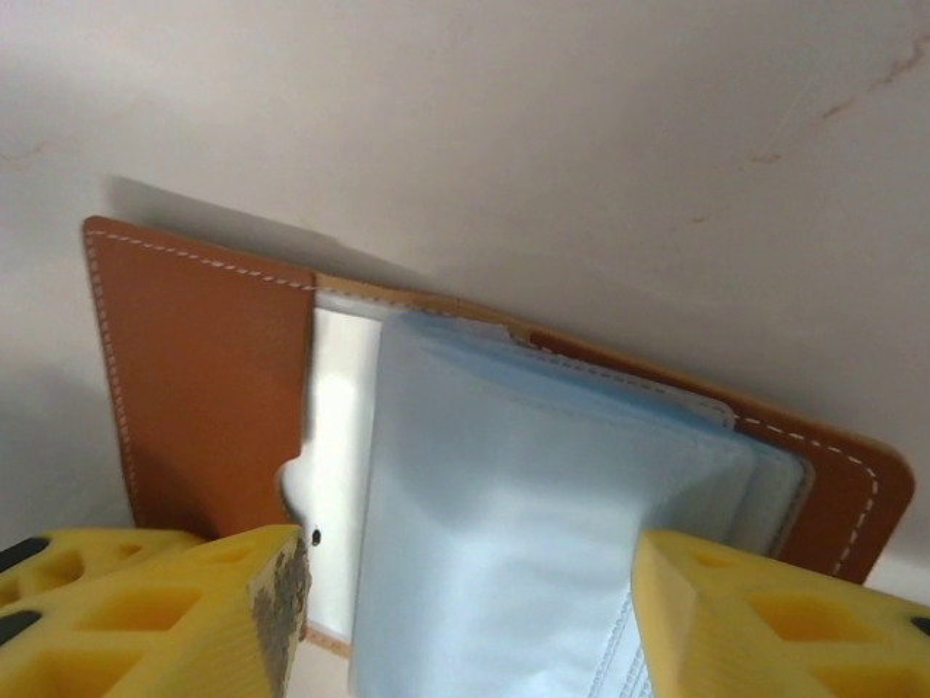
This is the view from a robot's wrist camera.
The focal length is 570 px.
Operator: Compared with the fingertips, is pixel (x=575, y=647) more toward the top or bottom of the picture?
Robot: bottom
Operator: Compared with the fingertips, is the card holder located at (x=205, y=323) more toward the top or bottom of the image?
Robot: top
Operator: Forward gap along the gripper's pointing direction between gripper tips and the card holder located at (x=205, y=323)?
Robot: 42 mm
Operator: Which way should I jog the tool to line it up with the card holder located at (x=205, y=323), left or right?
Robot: left
